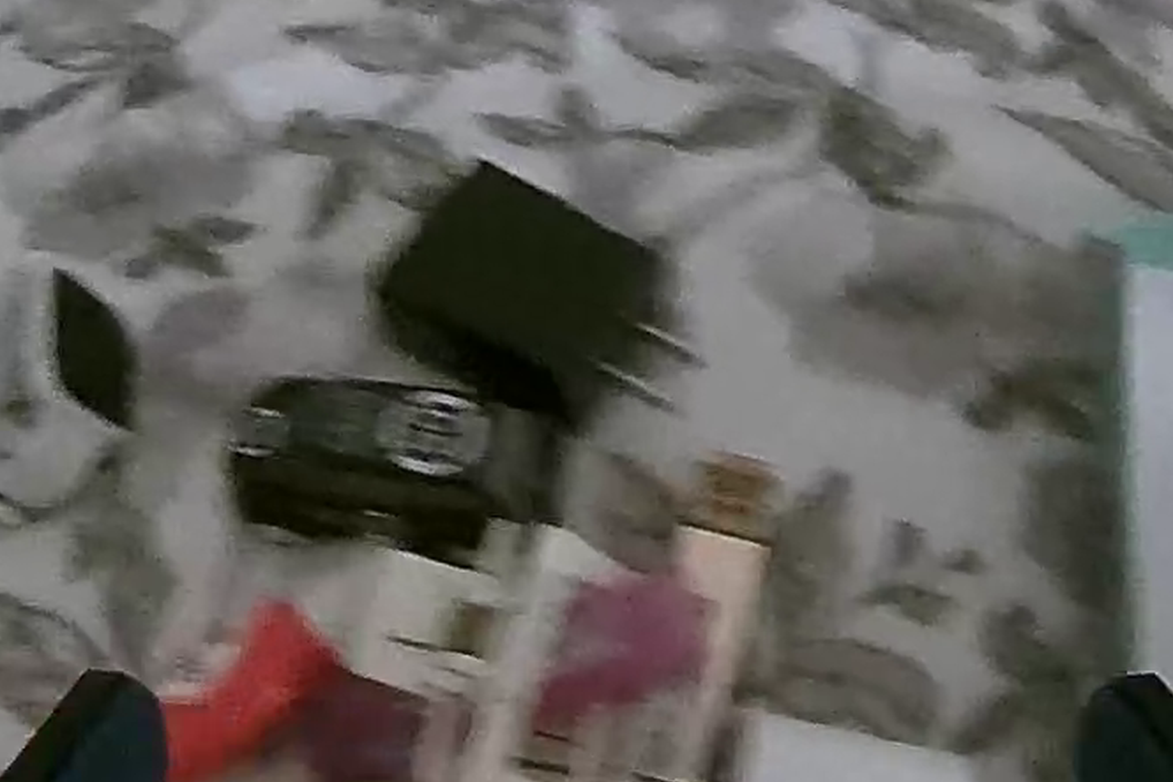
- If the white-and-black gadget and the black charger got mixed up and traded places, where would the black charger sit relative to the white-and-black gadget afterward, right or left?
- left
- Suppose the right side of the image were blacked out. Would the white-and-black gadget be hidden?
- no
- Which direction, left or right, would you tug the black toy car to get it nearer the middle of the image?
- right
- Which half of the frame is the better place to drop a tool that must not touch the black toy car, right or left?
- right
